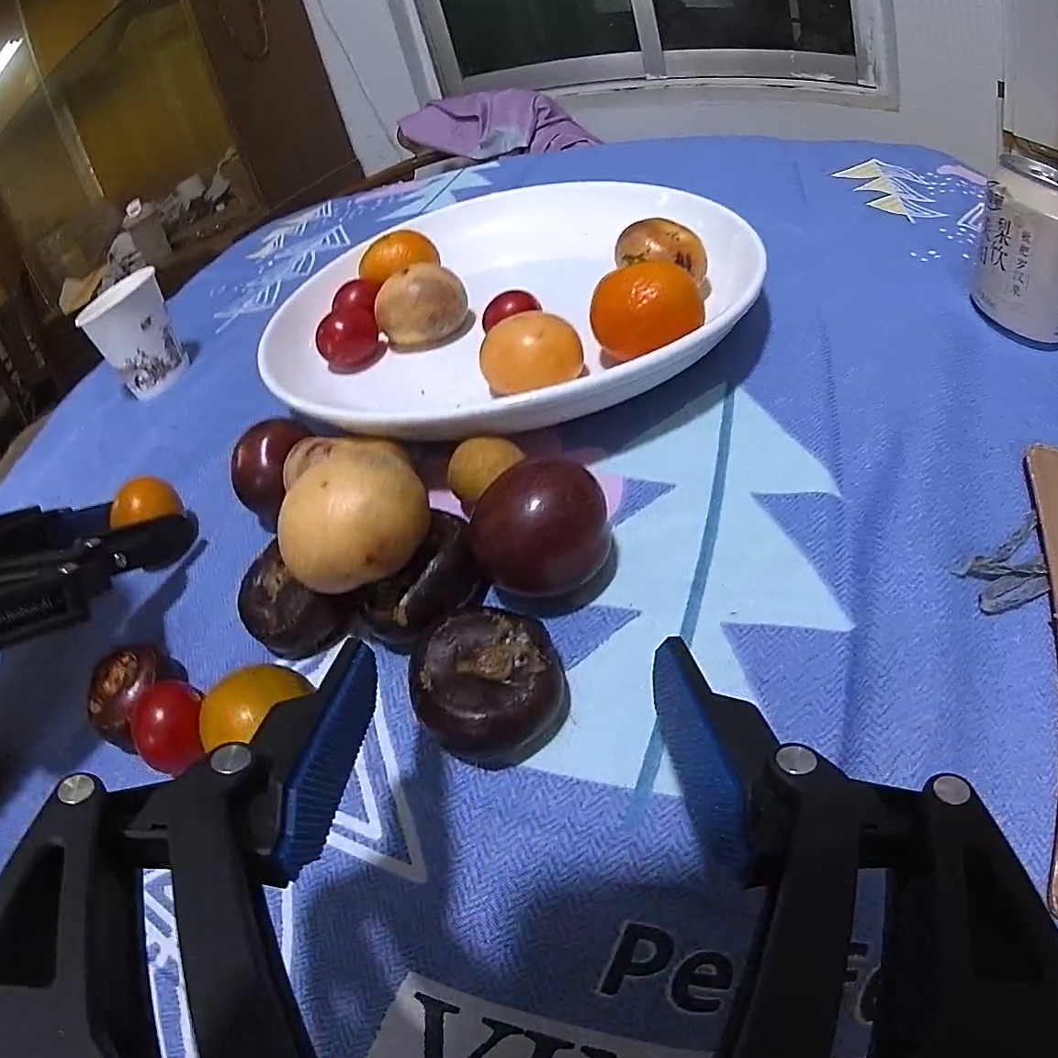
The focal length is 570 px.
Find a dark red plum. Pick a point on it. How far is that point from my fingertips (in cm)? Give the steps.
Where the fingertips would meet: pixel (521, 661), depth ~ 12.9 cm
Dark red plum: pixel (539, 527), depth ~ 14.6 cm
Forward = object depth - fingertip depth = 14.6 - 12.9 = 1.7 cm
Right of the fingertips ~ 0.5 cm
Down from the fingertips ~ -3.1 cm
Distance = sqrt(forward**2 + right**2 + down**2) = sqrt(1.7**2 + 0.5**2 + (-3.1)**2) = 3.6 cm
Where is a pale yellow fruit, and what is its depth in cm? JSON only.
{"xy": [354, 527], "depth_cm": 14.0}
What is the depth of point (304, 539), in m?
0.14
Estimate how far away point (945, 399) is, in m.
0.18
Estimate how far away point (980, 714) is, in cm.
10.5
